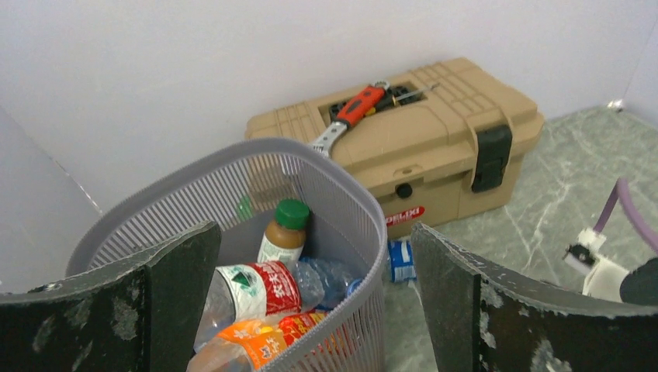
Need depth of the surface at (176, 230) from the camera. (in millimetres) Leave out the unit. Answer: 388
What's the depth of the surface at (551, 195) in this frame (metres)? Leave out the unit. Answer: 0.613
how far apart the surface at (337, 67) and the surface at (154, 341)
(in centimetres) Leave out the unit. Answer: 57.3
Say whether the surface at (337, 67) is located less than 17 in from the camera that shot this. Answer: no
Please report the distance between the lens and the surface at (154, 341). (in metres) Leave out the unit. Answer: 0.093
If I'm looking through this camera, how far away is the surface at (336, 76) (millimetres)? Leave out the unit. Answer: 610
